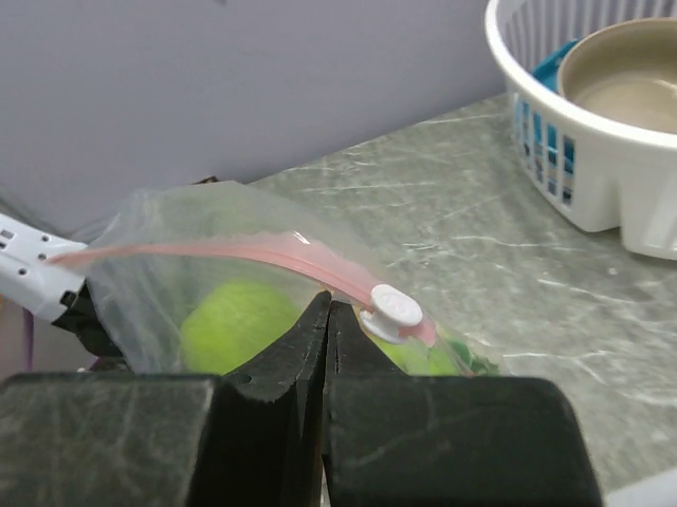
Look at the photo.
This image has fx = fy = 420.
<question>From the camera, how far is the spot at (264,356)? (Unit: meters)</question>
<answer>0.088 m.</answer>
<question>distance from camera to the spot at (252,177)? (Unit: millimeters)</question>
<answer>677 mm from the camera.</answer>
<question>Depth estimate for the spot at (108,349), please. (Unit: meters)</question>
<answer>0.395 m from the camera.</answer>
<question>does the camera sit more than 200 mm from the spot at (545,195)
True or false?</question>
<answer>True</answer>
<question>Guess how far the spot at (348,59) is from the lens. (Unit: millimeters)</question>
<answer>Its depth is about 562 mm.</answer>
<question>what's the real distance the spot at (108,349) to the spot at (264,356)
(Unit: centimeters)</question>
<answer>It's about 37.9 cm.</answer>
